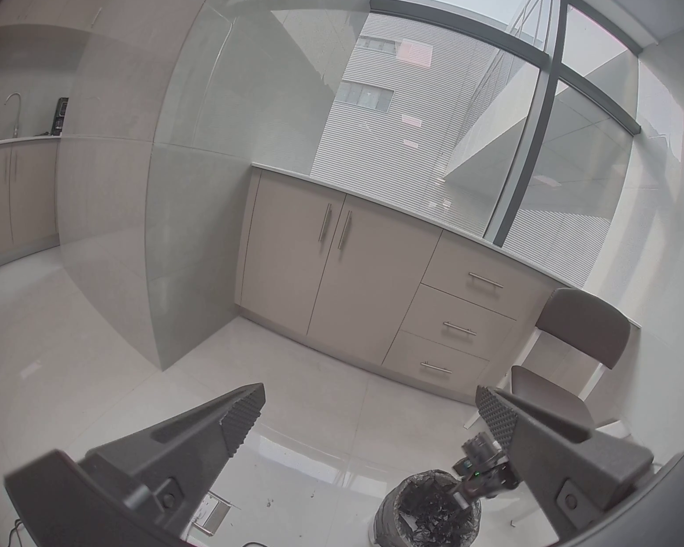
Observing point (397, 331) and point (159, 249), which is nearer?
point (159, 249)

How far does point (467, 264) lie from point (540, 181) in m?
0.828

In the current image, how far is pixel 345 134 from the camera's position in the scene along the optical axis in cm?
124.6

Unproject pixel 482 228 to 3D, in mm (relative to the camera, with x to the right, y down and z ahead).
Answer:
(828, -274, 1185)

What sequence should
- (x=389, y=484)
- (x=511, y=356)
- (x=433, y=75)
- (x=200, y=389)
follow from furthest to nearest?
(x=433, y=75), (x=511, y=356), (x=200, y=389), (x=389, y=484)

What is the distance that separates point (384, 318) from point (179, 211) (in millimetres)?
838

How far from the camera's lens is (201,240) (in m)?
0.762

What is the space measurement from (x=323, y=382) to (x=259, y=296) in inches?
19.58

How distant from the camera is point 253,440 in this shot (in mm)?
632

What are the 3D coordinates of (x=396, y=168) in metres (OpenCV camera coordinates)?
(0.307, -0.611, 1.222)

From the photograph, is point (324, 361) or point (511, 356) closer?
point (511, 356)

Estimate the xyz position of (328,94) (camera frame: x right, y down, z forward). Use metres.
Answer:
(-0.097, -1.033, 1.118)

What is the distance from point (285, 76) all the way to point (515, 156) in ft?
4.151

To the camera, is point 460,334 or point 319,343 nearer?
point 460,334

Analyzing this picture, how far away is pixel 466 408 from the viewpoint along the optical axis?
977 millimetres

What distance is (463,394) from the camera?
98.6 centimetres

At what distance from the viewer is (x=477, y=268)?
75.3 centimetres

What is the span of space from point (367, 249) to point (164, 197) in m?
0.693

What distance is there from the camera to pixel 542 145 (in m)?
0.871

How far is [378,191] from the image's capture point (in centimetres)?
128.7

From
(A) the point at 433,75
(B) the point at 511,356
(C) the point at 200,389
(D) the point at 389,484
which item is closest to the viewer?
(D) the point at 389,484

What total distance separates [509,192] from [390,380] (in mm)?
1214

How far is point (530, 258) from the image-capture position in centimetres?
107.1
